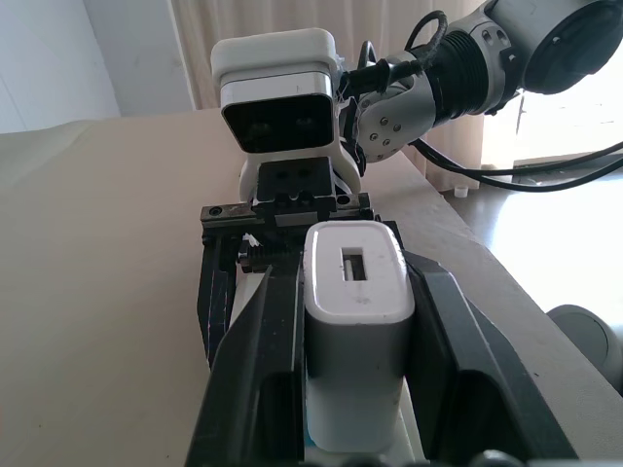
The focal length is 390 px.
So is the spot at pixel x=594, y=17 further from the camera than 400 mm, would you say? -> no
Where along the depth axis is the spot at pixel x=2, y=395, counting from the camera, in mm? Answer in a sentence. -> The z-distance from the camera to the spot at pixel x=2, y=395 is 171 mm.
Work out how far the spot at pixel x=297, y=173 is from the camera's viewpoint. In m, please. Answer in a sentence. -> From the lens, the spot at pixel x=297, y=173 is about 0.179 m away.
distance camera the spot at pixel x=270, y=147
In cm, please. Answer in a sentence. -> The spot at pixel x=270, y=147 is at a depth of 17.3 cm.
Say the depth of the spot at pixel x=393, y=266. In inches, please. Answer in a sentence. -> The camera is separated from the spot at pixel x=393, y=266 by 3.2 in.
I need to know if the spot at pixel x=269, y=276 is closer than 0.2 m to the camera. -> yes
